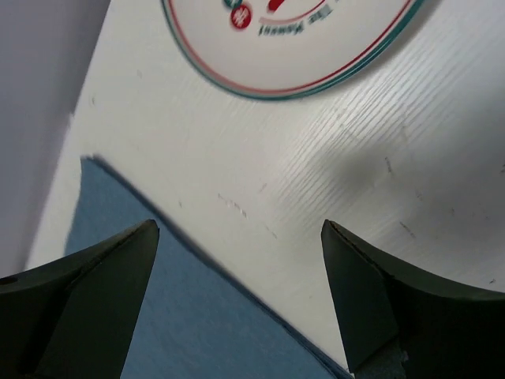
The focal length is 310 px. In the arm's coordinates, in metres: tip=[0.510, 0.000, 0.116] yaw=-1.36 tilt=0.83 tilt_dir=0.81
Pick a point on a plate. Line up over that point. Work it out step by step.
Plate: at (262, 49)
Where the gripper would land: (315, 189)
Gap right in the picture ≈ -0.046 m
Gap up in the picture ≈ 0.102 m
Picture right, in the arm's axes = (cos(yaw), sin(yaw)) = (cos(-1.36), sin(-1.36)) = (0.209, -0.978)
Picture up, in the arm's axes = (-sin(yaw), cos(yaw)) = (0.978, 0.209)
Move = gap right × picture right + gap up × picture up = -0.046 × (0.209, -0.978) + 0.102 × (0.978, 0.209) = (0.090, 0.066) m
Target = tip + move = (0.510, 0.000) + (0.090, 0.066) = (0.600, 0.066) m
Length of the move = √(0.090² + 0.066²) = 0.112 m
Lined up already (within 0.02 m)? 0.112 ≥ 0.02, so no
